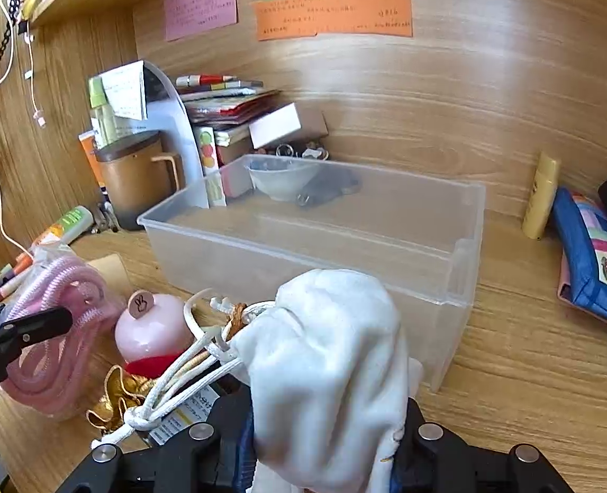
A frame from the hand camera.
Does the spot at (405, 427) lie beyond 20 centimetres of the camera?

Nope

Kindly provide the distance between the spot at (112, 125) and the spot at (36, 343).

35.3 centimetres

Could you tell me how far apart the spot at (572, 182) and the spot at (452, 254) really are?

20.4 centimetres

